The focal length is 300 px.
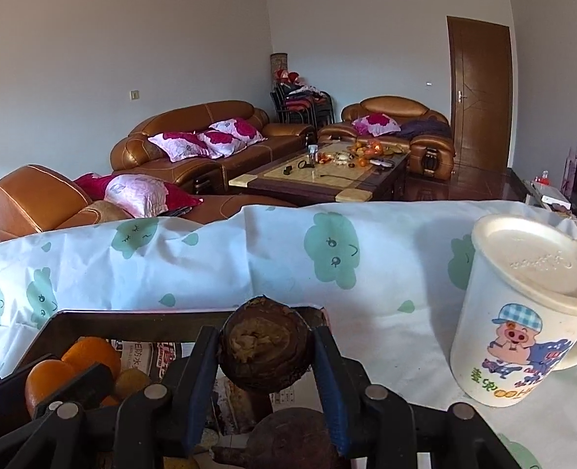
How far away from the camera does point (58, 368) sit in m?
0.107

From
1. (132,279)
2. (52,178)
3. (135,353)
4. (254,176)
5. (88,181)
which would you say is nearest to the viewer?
(135,353)

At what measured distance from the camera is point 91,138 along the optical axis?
206.0 cm

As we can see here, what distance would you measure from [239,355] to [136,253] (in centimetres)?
17.1

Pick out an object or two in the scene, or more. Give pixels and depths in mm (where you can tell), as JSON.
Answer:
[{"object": "lidded cartoon mug", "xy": [528, 312]}, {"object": "dark beet-like fruit", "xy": [294, 461], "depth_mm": 88}, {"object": "dark brown round fruit", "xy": [264, 351], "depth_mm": 100}]

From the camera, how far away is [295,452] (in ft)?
0.299

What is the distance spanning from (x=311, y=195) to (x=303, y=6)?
3799mm

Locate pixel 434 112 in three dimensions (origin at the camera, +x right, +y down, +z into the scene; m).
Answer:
(1.836, -1.530, 3.218)

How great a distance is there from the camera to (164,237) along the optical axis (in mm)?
242

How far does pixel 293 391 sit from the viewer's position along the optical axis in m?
0.167

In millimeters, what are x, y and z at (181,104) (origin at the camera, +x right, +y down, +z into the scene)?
(-1107, -1410, 2841)

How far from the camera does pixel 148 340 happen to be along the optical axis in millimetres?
190

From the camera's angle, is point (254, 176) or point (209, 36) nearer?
point (254, 176)

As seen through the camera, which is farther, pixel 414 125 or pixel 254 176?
pixel 414 125

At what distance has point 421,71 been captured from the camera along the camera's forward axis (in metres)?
3.312

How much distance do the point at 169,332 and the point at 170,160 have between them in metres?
2.209

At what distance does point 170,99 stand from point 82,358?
316.4 cm

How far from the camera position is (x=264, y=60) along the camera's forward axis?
390.3 cm
